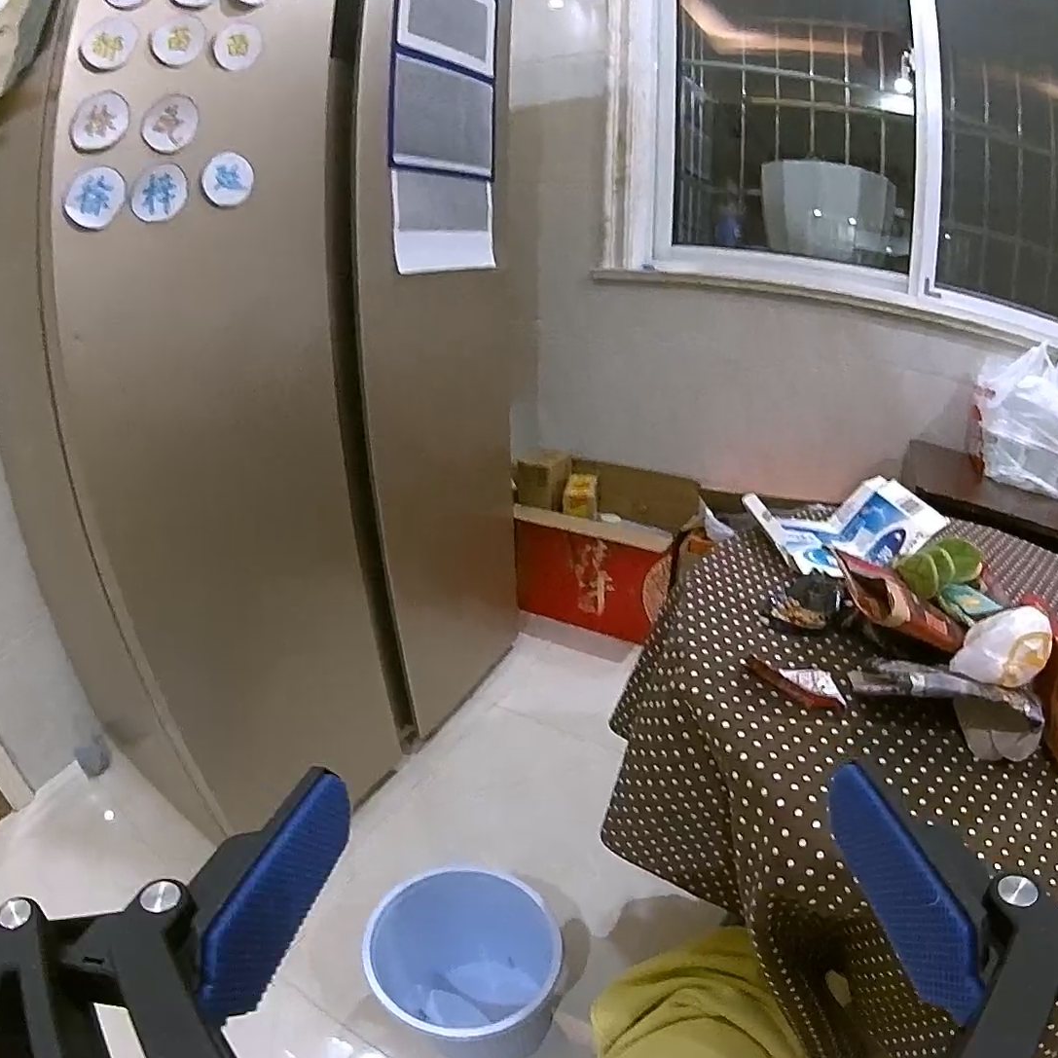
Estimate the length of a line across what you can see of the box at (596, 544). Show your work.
True span ≈ 45.6 cm
Edges: (573, 623), (620, 466)
Span in the image = sqrt((620 - 573)^2 + (623 - 466)^2) = 164 px
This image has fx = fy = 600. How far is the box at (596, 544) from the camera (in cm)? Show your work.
Depth = focal length * true span / span in the image = 600 * 45.6 / 164 = 166.8 cm
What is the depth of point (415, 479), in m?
1.043
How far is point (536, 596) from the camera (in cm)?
168.3
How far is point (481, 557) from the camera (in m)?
1.335
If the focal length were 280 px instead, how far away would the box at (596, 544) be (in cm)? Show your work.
Depth = focal length * true span / span in the image = 280 * 45.6 / 164 = 77.9 cm
